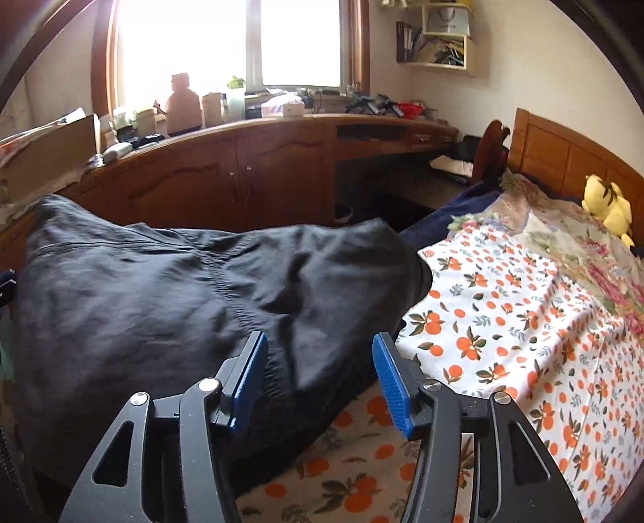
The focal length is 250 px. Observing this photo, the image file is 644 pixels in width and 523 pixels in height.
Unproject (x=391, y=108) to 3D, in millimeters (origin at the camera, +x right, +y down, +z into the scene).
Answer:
(400, -937, 1123)

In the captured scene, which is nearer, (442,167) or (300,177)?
(300,177)

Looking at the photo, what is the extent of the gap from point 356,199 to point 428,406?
118.0 centimetres

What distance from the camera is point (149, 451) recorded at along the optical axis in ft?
0.143

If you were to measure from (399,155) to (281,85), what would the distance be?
0.738 m

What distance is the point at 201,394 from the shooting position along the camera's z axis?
0.066m

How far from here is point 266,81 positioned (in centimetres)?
93.7

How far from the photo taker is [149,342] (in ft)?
0.329

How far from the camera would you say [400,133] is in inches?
41.21

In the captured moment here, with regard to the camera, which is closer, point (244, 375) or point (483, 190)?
point (244, 375)

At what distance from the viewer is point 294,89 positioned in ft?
3.384

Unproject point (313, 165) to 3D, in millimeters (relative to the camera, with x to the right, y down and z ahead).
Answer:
(-20, -355, 754)

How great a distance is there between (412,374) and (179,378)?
106 mm

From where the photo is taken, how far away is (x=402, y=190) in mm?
1052

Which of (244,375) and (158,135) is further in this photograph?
(158,135)

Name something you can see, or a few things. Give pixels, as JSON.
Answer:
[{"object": "bed", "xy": [503, 322]}, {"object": "dark garment", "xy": [181, 290]}]

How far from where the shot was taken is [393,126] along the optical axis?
1004mm

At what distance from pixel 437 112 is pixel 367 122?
45.07 inches
